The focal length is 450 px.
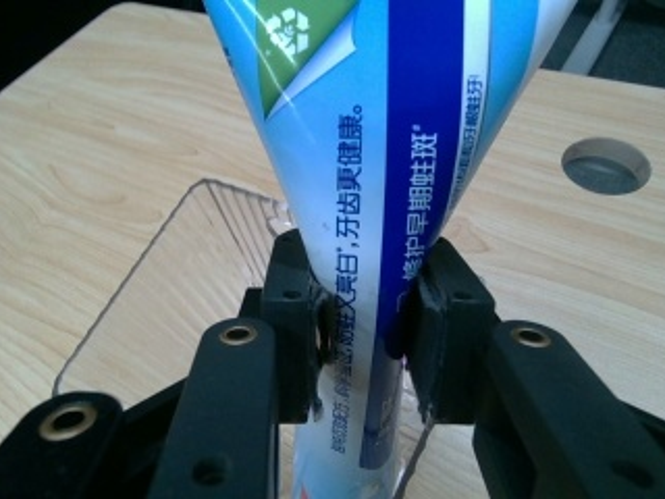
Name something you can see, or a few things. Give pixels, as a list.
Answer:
- clear plastic box [154, 279]

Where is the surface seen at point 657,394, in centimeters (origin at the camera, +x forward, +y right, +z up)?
(20.9, 14.8, -6.6)

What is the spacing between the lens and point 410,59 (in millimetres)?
65

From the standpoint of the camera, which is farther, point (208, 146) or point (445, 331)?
point (208, 146)

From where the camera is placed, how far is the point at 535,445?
5.7 cm

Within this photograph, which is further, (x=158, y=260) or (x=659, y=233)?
(x=659, y=233)

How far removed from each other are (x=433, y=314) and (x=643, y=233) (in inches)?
9.36

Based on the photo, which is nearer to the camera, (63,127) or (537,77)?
(537,77)

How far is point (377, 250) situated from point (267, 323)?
23mm

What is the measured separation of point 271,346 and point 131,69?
459 millimetres

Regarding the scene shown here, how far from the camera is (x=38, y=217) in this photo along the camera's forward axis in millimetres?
341

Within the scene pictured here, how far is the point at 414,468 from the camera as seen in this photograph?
20.6 cm

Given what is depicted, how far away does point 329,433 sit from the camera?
9.7 cm

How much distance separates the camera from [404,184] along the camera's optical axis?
73 millimetres

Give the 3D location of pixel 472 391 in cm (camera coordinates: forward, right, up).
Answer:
(7.9, 2.4, -2.5)

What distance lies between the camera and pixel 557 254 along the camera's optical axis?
0.256 metres

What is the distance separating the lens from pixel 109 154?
370 millimetres

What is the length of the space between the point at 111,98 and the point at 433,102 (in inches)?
16.98
